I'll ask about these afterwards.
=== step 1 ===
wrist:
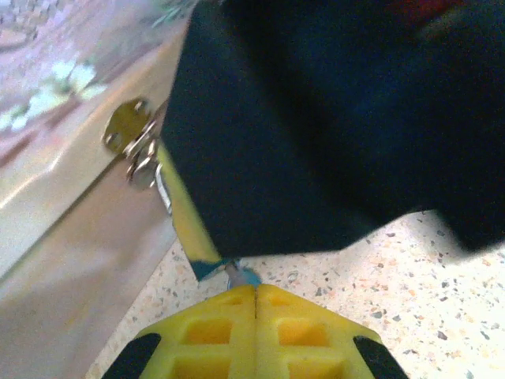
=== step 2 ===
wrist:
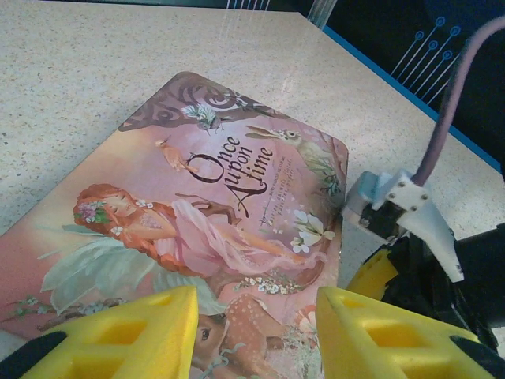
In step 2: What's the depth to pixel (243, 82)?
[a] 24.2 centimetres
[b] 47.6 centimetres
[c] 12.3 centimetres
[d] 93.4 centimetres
[b] 47.6 centimetres
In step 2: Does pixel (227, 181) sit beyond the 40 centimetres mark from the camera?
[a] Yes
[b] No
[b] No
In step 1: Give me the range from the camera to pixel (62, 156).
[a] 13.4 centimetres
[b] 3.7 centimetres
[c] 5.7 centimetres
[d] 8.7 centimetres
[d] 8.7 centimetres
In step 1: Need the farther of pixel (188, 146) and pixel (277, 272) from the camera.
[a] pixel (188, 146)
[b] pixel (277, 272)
[b] pixel (277, 272)
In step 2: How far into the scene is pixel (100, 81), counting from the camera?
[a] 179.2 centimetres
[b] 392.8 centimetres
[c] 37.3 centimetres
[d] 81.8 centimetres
[c] 37.3 centimetres
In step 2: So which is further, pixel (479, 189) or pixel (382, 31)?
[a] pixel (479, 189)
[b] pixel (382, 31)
[b] pixel (382, 31)
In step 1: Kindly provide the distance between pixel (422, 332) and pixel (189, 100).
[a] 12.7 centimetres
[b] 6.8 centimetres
[a] 12.7 centimetres
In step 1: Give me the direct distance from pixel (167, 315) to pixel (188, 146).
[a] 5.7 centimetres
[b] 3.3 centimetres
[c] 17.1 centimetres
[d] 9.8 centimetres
[d] 9.8 centimetres
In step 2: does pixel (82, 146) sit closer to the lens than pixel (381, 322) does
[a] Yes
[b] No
[b] No
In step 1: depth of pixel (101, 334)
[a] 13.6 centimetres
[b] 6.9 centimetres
[a] 13.6 centimetres
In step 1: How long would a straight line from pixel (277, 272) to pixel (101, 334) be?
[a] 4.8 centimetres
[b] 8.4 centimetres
[b] 8.4 centimetres
